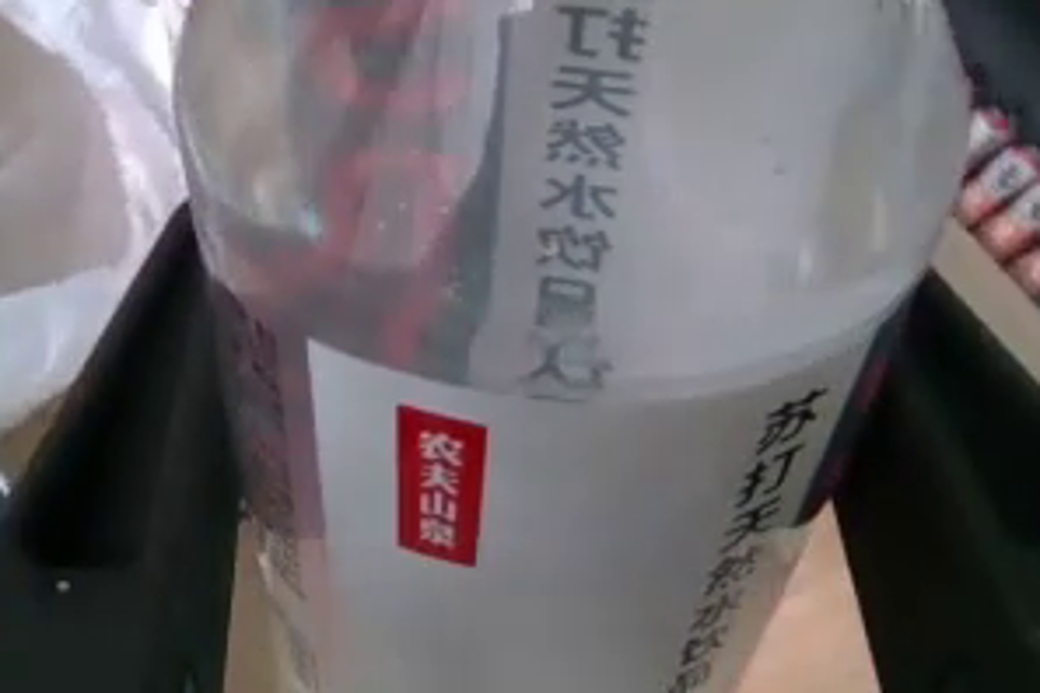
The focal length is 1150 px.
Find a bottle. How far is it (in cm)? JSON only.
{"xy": [572, 96], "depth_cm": 7.2}
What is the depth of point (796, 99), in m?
0.074
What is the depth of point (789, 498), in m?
0.093
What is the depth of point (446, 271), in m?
0.076
